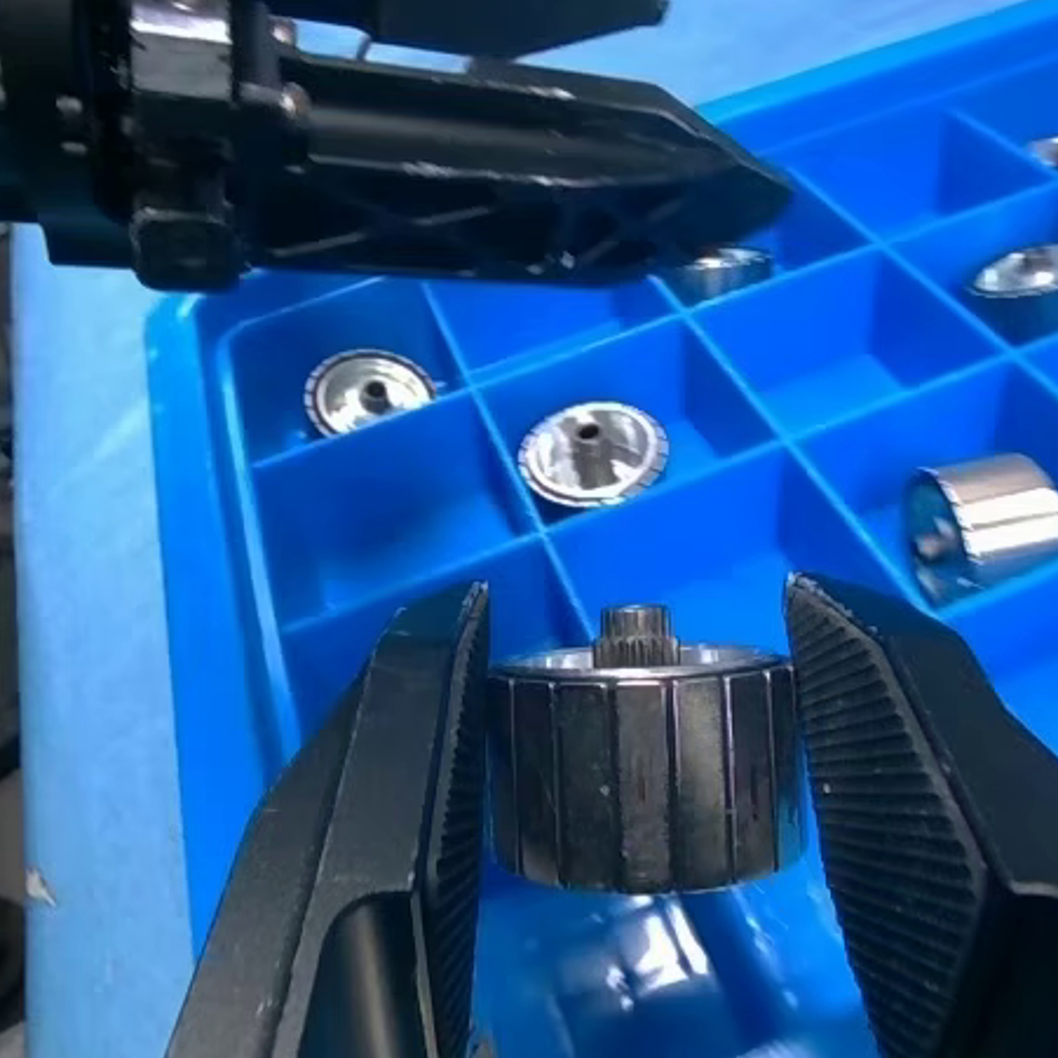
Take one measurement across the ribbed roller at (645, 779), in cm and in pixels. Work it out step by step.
Actual size: about 3.1 cm
Edge pixels: (641, 605), (649, 894)
Size in pixels = sqrt((649 - 641)^2 + (894 - 605)^2) = 289 px
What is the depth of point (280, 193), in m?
0.116
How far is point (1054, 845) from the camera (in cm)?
6.1
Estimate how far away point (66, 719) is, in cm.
22.0
